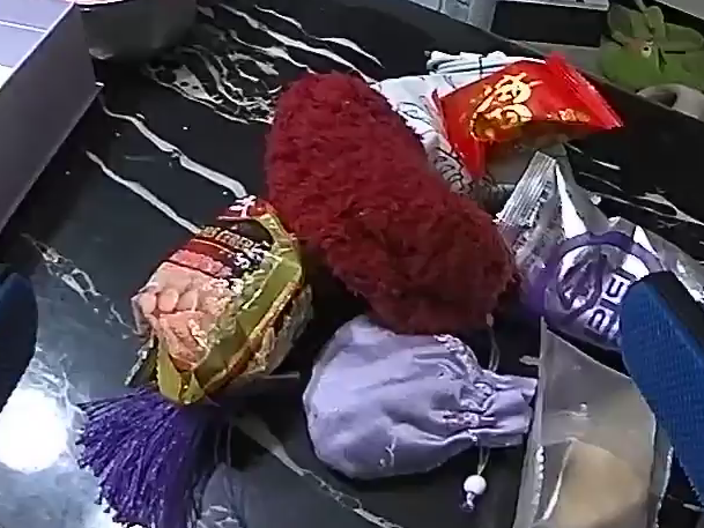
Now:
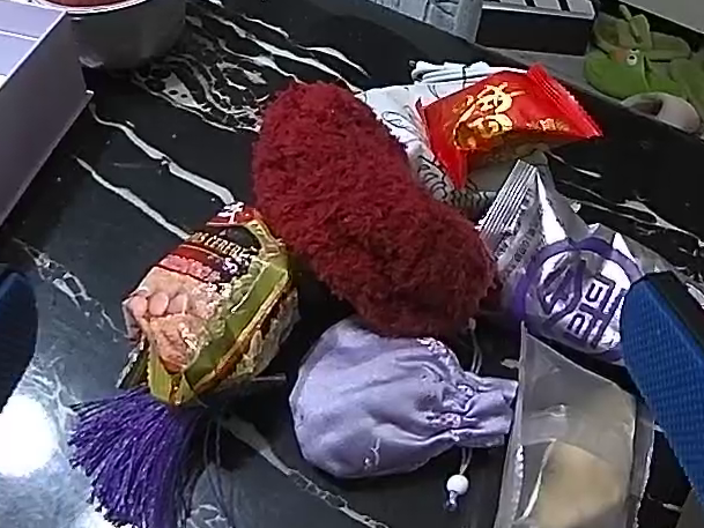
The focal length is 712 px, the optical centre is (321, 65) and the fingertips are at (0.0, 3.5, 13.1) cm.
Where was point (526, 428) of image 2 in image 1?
[546, 428]
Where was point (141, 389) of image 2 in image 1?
[150, 388]
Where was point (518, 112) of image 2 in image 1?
[537, 103]
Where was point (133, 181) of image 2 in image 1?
[144, 175]
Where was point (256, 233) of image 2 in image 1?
[268, 228]
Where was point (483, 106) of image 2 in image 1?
[502, 97]
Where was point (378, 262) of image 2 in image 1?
[394, 258]
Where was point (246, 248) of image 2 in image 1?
[259, 243]
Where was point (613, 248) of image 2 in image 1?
[634, 242]
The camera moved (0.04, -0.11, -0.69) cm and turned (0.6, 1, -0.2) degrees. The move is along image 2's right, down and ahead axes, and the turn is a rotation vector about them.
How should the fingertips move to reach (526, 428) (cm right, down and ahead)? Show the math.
Match in image 1: (546, 428)
Lens distortion: too large to triangulate
Depth by eye: about 19.7 cm
Right of the camera: about 6.5 cm
Down from the camera: about 11.5 cm
From the fingertips = (right, down, depth) - fingertips = (6.5, 11.5, 19.7) - (0.0, 3.5, 13.1) = (6.5, 8.0, 6.6) cm
Between the fingers? no
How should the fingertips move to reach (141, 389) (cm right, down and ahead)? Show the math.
Match in image 1: (150, 388)
Lens distortion: too large to triangulate
Depth by eye: about 23.4 cm
Right of the camera: about -6.5 cm
Down from the camera: about 11.8 cm
From the fingertips = (right, down, depth) - fingertips = (-6.5, 11.8, 23.4) - (0.0, 3.5, 13.1) = (-6.5, 8.3, 10.3) cm
Between the fingers? no
